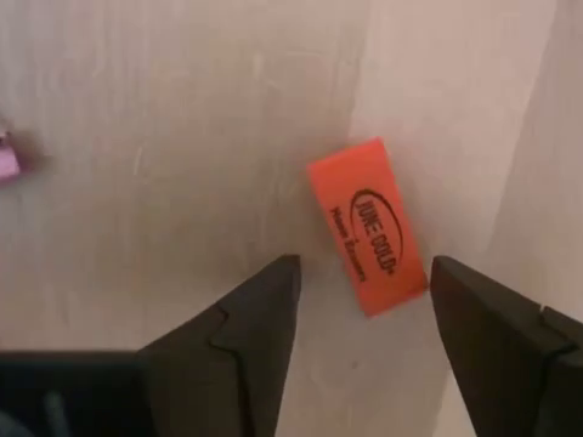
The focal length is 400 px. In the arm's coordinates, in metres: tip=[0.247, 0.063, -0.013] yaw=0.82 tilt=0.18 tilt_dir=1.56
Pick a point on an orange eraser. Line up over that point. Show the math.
Orange eraser: pixel (364, 227)
Spot straight below the gripper: (362, 284)
Offset right in the picture ≈ -0.001 m
Offset up in the picture ≈ 0.018 m
Picture right, in the arm's axes = (cos(yaw), sin(yaw)) = (cos(0.82), sin(0.82)) = (0.682, 0.731)
Picture up, in the arm's axes = (-sin(yaw), cos(yaw)) = (-0.731, 0.682)
Move = offset right × picture right + offset up × picture up = -0.001 × (0.682, 0.731) + 0.018 × (-0.731, 0.682) = (-0.014, 0.012) m
Goal = tip + move = (0.247, 0.063) + (-0.014, 0.012) = (0.233, 0.075) m
Distance to move = √((-0.014)² + 0.012²) = 0.018 m
Lined up before the move (within 0.02 m)? 0.018 < 0.02, so yes
